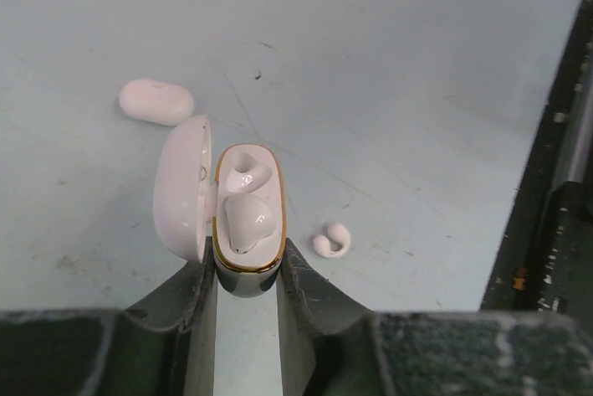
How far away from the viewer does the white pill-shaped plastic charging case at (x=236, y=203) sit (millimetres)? 108 mm
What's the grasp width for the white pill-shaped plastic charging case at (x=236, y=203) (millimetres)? 43 mm
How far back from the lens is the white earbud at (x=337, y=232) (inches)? 10.4 in
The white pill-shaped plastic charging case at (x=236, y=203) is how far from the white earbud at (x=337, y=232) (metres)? 0.170 m
